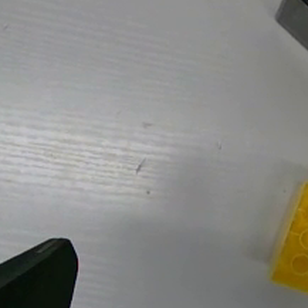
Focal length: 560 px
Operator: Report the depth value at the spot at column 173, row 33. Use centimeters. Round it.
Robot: About 35 centimeters.
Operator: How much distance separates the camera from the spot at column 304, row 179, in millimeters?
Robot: That's 341 millimeters.
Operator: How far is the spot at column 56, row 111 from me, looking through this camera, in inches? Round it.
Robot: Its depth is about 14 inches.
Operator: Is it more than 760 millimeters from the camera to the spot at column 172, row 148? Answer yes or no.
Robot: no
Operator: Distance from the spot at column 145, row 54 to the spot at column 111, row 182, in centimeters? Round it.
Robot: Around 8 centimeters.
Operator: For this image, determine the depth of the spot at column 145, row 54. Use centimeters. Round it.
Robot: About 35 centimeters.
